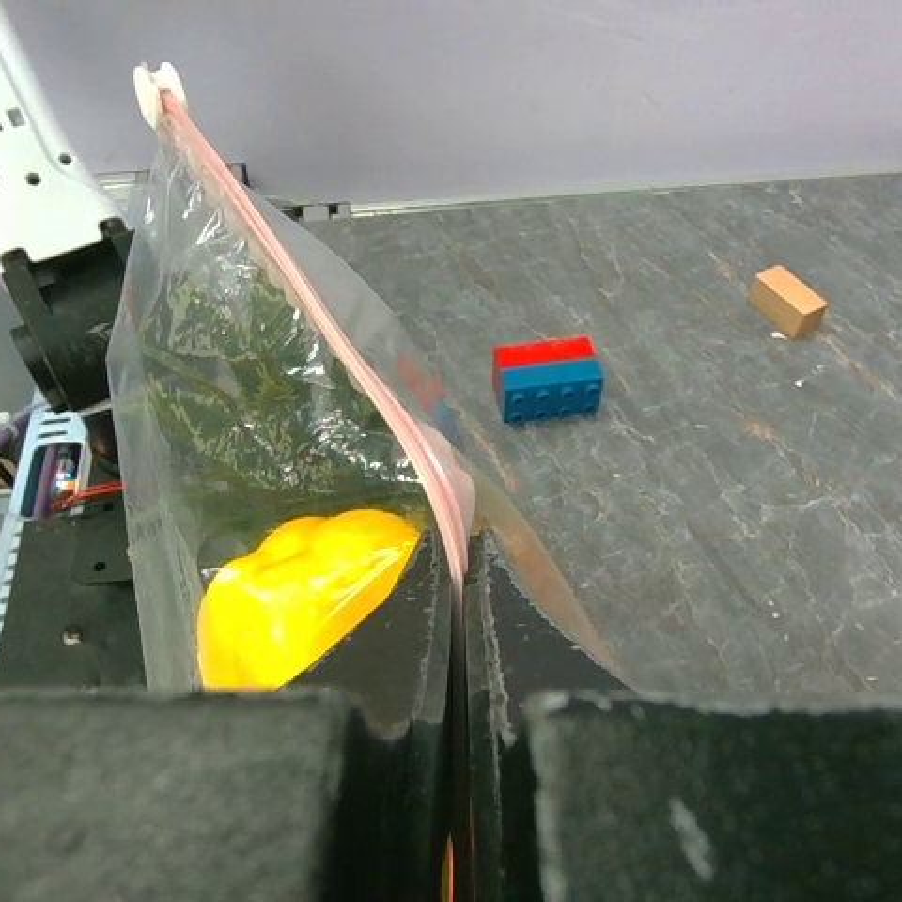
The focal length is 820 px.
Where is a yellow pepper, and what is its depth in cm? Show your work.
Position in the image: (299, 590)
Opposite edges: (200, 664), (401, 519)
Size in pixels = sqrt((401 - 200)**2 + (664 - 519)**2) = 248 px
Real size ~ 5.5 cm
Distance from the camera = focal length * real size / size in pixels = 820 * 5.5 / 248 = 18.2 cm
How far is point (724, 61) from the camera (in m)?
0.697
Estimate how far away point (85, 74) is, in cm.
62.6
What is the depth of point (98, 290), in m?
0.388
